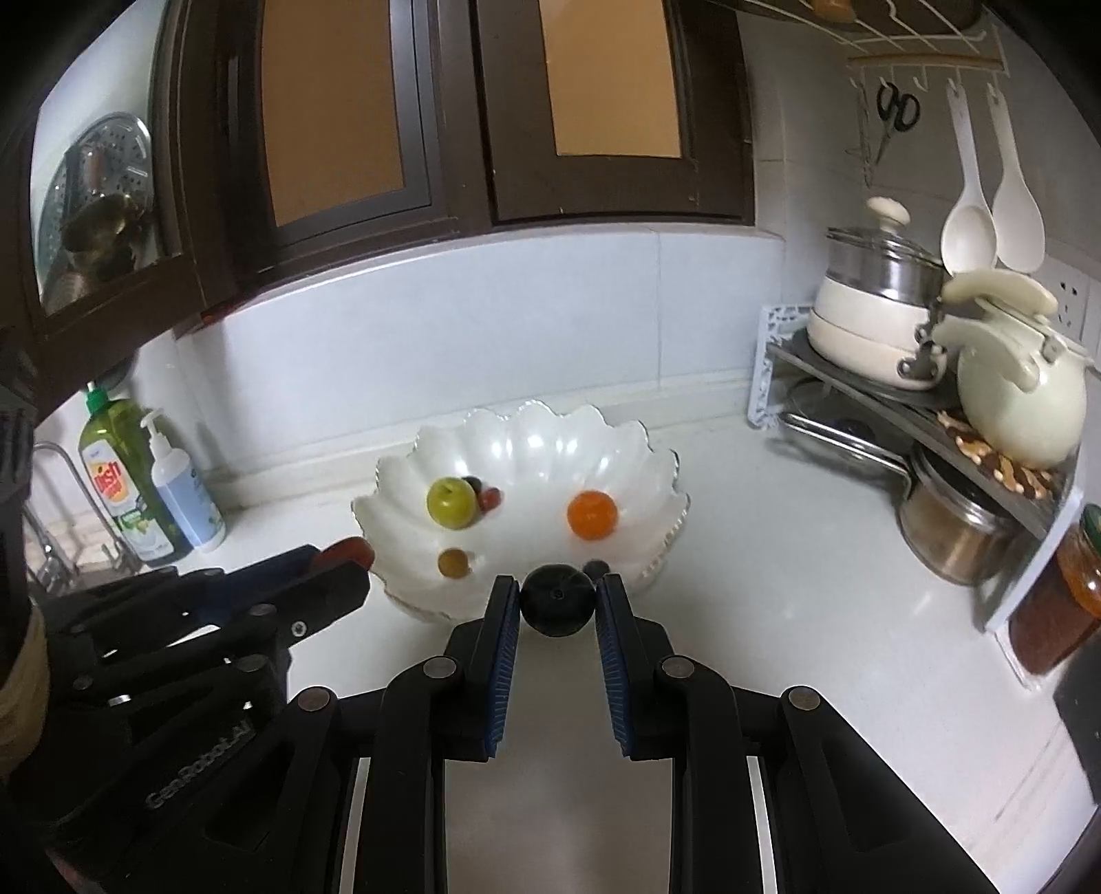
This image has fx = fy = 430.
Operator: For a two-finger grasp, how wide is the green fruit at (453, 500)? (in mm) Leave out the unit.
Robot: 48
Operator: The dark round fruit at (556, 594) less wide than 10 mm? Write 1 for yes and 0 for no.
Robot: 0
Operator: Which is farther out, the white scalloped bowl or the dark round fruit at (556, 594)?
Robot: white scalloped bowl
